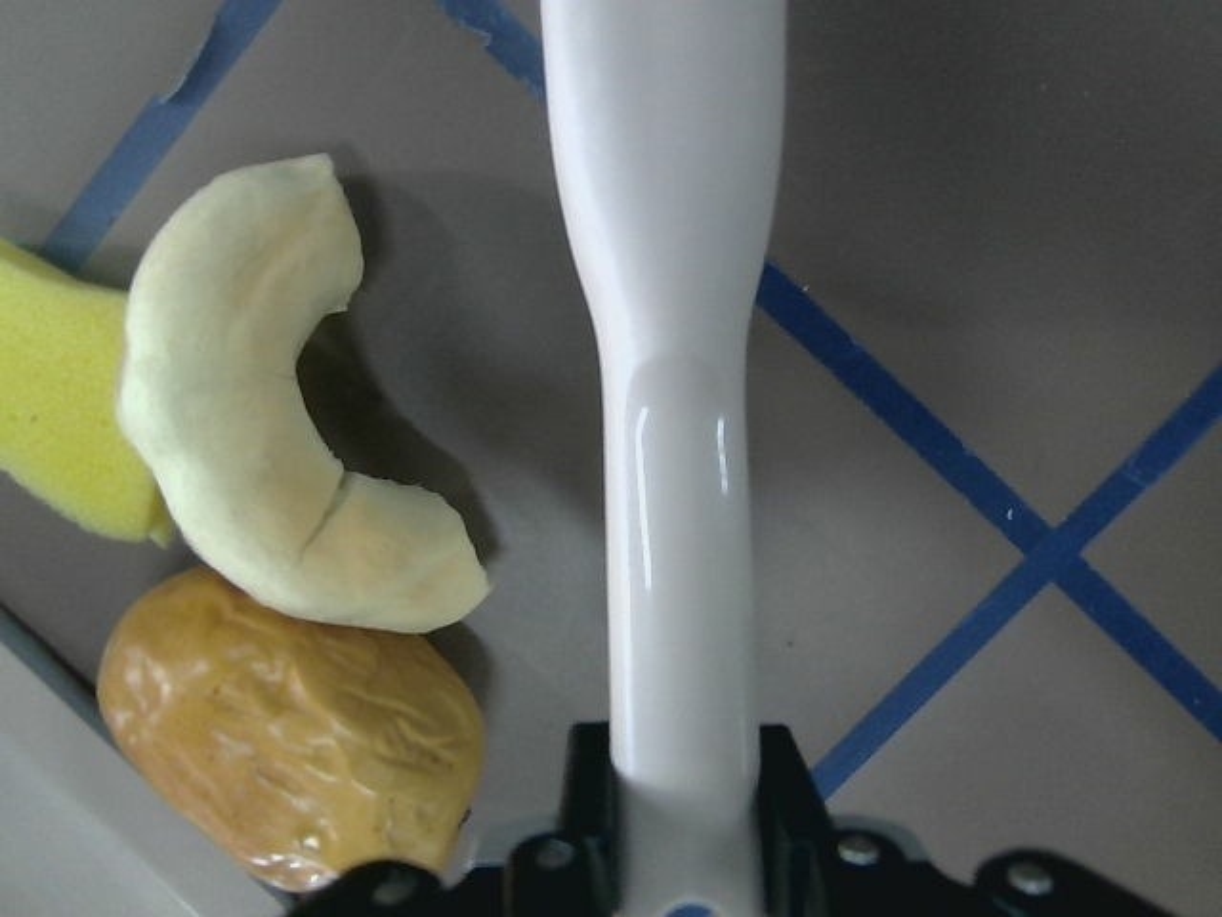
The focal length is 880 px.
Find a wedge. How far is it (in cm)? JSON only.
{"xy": [58, 409], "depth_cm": 19.2}
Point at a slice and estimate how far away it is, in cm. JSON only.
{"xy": [266, 478], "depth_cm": 18.1}
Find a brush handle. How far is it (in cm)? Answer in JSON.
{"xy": [671, 459], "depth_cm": 13.2}
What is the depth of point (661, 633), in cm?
13.2
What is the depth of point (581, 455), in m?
0.223
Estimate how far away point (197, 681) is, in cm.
19.2
